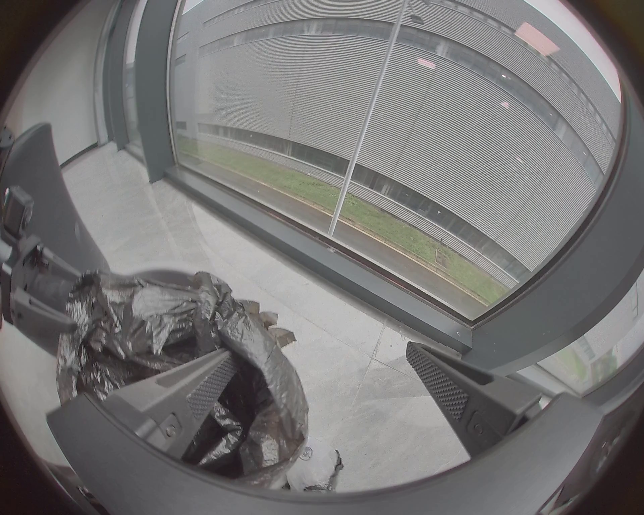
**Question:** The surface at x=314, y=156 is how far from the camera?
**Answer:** 38.5 cm.

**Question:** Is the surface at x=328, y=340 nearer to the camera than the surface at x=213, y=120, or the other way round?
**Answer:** The surface at x=328, y=340.

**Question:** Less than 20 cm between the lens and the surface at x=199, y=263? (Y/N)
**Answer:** N.

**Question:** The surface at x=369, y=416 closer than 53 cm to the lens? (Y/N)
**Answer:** Y.

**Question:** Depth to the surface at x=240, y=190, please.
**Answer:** 57.1 cm.

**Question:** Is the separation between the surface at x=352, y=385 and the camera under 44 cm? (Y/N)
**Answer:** Y.

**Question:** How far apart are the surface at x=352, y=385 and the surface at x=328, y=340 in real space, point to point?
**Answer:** 10.6 cm.

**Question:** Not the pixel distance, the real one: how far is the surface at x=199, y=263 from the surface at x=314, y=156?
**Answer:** 40.8 cm.

